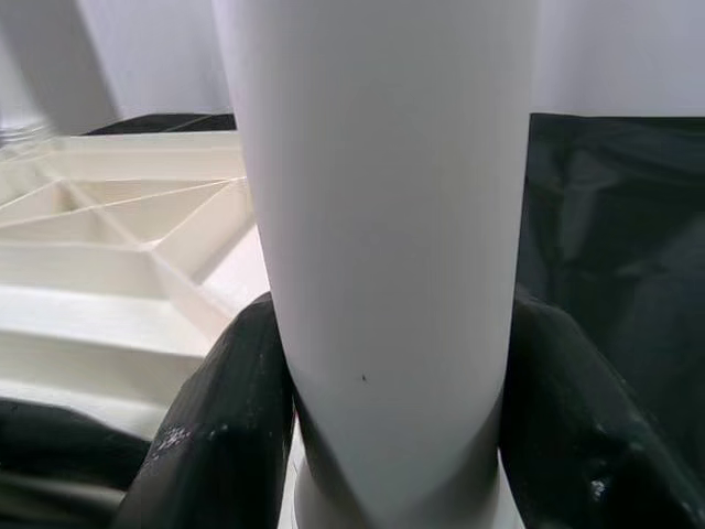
Operator: How far does point (459, 395) lie from the point of view of this shot?
[1] 6 centimetres
[2] 9 centimetres
[3] 22 centimetres
[4] 14 centimetres
Robot: 1
Operator: For this image, determine the depth of point (647, 246).
[1] 47 centimetres
[2] 25 centimetres
Robot: 2
Operator: Say the depth of point (589, 259).
[1] 24 centimetres
[2] 14 centimetres
Robot: 1
